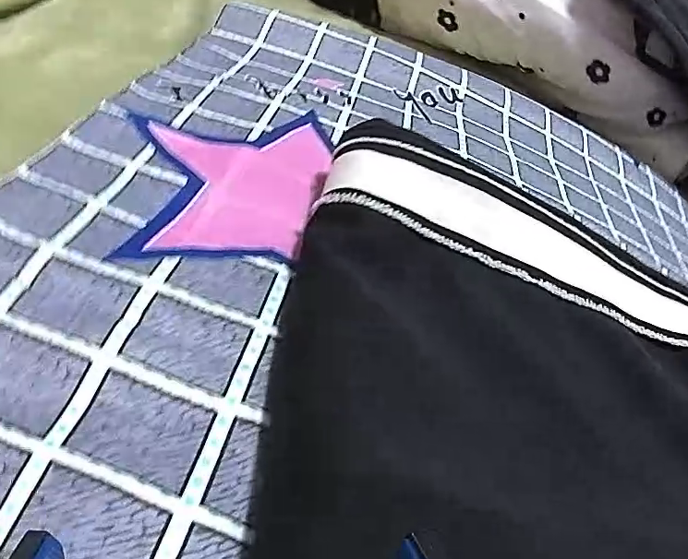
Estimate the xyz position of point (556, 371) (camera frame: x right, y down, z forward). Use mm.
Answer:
(84, 32, 211)

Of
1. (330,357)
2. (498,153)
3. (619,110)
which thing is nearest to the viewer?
(330,357)

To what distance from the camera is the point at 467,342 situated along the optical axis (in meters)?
0.20

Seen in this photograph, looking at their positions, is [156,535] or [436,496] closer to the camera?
[156,535]

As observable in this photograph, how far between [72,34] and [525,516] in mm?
426

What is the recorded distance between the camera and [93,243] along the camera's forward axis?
205 millimetres

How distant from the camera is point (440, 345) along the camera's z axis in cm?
19.8

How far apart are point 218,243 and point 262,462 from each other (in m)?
0.11

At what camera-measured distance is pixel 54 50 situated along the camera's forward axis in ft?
1.13

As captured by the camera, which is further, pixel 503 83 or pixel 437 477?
pixel 503 83

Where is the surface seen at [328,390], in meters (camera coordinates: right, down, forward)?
(-0.005, 0.033, 0.169)

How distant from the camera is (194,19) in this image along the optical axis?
442 millimetres

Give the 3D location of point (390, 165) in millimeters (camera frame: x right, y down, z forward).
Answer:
(23, -53, 262)

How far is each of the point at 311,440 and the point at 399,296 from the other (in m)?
0.07

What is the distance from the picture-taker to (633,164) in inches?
20.43

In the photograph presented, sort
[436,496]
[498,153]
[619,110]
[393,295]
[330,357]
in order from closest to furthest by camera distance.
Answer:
1. [436,496]
2. [330,357]
3. [393,295]
4. [498,153]
5. [619,110]

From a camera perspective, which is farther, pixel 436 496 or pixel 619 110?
pixel 619 110

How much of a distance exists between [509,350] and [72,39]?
36.8 cm

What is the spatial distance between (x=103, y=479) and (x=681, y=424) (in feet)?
0.76

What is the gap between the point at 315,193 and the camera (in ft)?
0.95

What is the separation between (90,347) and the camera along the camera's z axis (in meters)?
0.17

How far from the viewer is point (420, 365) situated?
7.37 inches

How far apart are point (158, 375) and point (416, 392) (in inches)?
3.23
